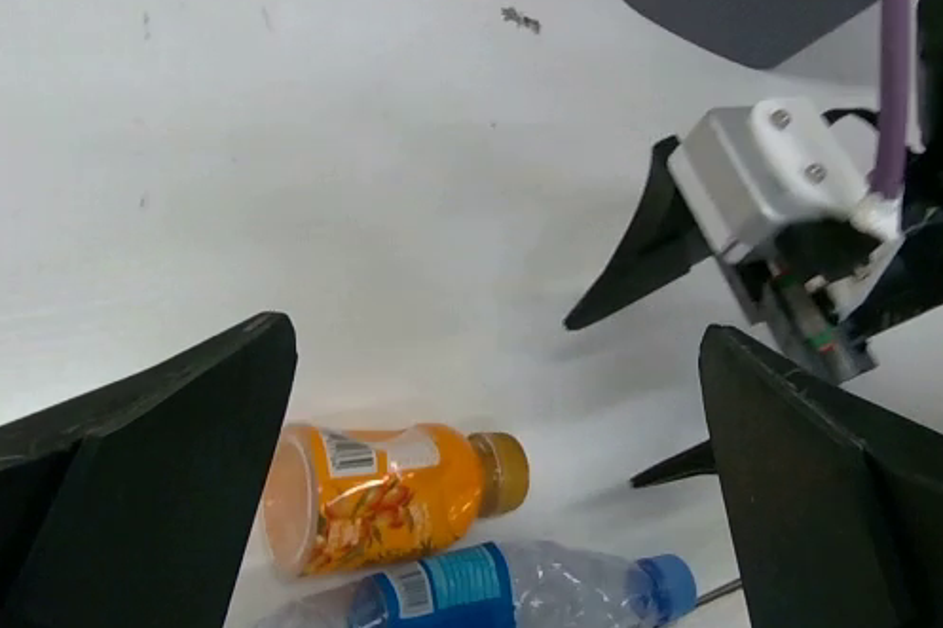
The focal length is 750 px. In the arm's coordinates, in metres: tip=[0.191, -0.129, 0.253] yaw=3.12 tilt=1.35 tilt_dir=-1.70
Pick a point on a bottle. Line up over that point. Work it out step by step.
Bottle: pixel (479, 623)
Spot straight below the gripper: (308, 464)
Gap right in the picture ≈ 0.085 m
Gap up in the picture ≈ -0.057 m
Picture right, in the arm's axes = (cos(yaw), sin(yaw)) = (cos(3.12), sin(3.12)) = (-1.000, 0.022)
Picture up, in the arm's axes = (-sin(yaw), cos(yaw)) = (-0.022, -1.000)
Move = gap right × picture right + gap up × picture up = 0.085 × (-1.000, 0.022) + (-0.057) × (-0.022, -1.000) = (-0.084, 0.059) m
Goal = tip + move = (0.191, -0.129) + (-0.084, 0.059) = (0.107, -0.070) m
Distance to move = √((-0.084)² + 0.059²) = 0.103 m
Lined up before the move (within 0.02 m)? 0.103 ≥ 0.02, so no
